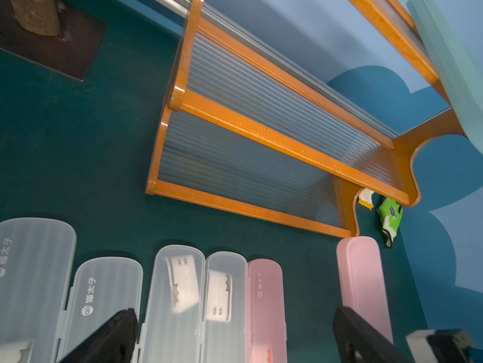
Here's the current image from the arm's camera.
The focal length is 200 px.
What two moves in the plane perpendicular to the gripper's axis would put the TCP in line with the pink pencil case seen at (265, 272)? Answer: Right 4.8 cm and down 19.1 cm
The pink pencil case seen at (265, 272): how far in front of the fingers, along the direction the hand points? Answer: 19.5 cm
